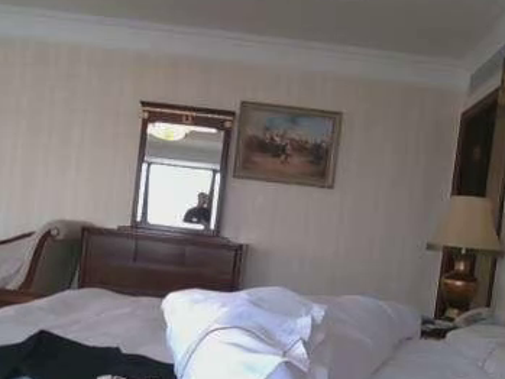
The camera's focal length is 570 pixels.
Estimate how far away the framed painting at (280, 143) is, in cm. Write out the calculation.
True size ~ 78.5 cm
Edges: (236, 139), (336, 150)
Size in pixels = sqrt((336 - 236)**2 + (150 - 139)**2) = 101 px
Distance from the camera = focal length * true size / size in pixels = 570 * 78.5 / 101 = 443.0 cm
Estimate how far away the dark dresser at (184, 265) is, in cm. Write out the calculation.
True size ~ 112.4 cm
Edges: (82, 256), (240, 271)
Size in pixels = sqrt((240 - 82)**2 + (271 - 256)**2) = 159 px
Distance from the camera = focal length * true size / size in pixels = 570 * 112.4 / 159 = 402.9 cm
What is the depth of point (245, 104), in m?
4.41
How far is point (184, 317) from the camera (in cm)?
118.2
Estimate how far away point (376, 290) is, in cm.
448.9
